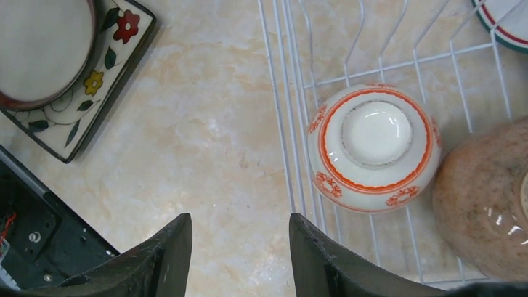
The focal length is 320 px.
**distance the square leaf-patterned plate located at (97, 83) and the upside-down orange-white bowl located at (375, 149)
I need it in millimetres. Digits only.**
337

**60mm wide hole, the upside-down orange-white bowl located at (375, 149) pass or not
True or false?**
false

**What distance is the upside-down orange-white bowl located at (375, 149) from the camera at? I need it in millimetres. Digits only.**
219

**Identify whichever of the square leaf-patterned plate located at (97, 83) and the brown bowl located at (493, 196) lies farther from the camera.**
square leaf-patterned plate

